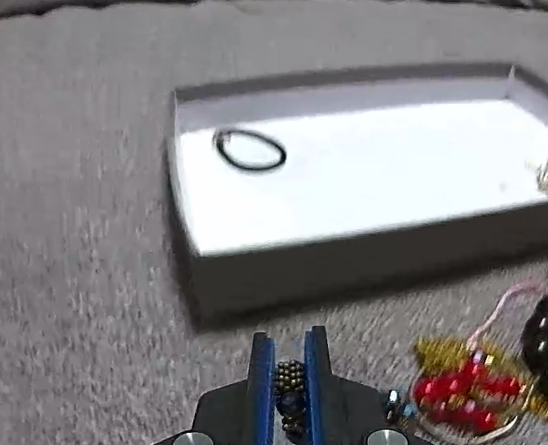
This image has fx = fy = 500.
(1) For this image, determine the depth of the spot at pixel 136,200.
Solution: Looks like 27.9 centimetres.
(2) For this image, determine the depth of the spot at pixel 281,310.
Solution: Looks like 21.1 centimetres.
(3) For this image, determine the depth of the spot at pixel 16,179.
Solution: Looks like 29.9 centimetres.
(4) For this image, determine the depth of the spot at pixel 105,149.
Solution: Looks like 32.9 centimetres.
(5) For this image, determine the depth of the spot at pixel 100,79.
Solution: Looks like 44.2 centimetres.
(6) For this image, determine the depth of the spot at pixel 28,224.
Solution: Looks like 26.1 centimetres.
